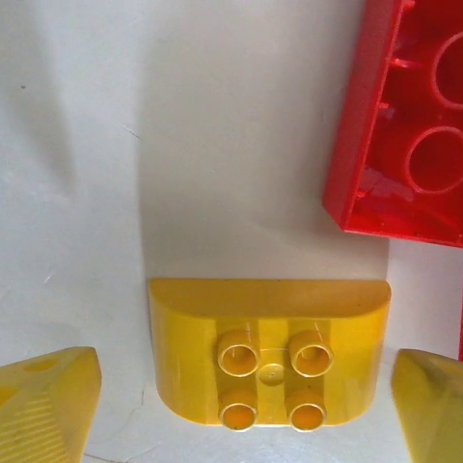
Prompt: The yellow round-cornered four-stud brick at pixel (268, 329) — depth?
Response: ~9.1 cm.

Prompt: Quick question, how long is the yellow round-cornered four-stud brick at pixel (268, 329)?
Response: ~5.9 cm.

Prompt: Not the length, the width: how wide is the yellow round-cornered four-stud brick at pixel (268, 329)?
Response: ~3.8 cm.

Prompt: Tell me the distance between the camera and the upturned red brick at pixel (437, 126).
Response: ~6.8 cm.

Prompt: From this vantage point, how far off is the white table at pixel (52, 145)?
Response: ~9.0 cm.

